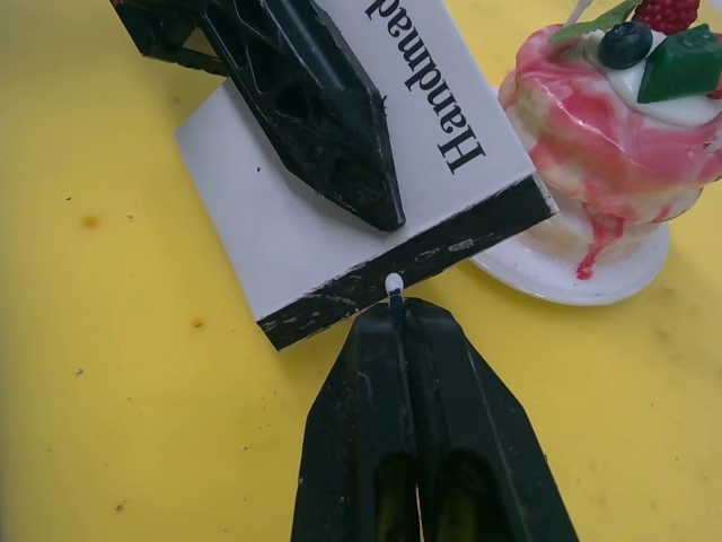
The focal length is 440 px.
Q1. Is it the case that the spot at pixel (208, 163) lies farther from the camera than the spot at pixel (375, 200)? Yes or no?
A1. Yes.

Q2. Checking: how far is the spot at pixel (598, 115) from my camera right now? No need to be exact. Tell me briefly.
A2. The depth is 14 centimeters.

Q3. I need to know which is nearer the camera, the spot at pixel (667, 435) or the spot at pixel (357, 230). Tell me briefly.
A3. The spot at pixel (357, 230), I think.

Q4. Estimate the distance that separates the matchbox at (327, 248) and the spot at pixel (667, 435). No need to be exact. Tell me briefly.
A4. ~15 centimeters

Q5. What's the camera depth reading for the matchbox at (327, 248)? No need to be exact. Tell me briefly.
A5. Maybe 11 centimeters.

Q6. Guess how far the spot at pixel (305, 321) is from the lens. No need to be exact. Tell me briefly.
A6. About 12 centimeters from the camera.

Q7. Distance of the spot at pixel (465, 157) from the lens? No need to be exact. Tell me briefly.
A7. Approximately 10 centimeters.

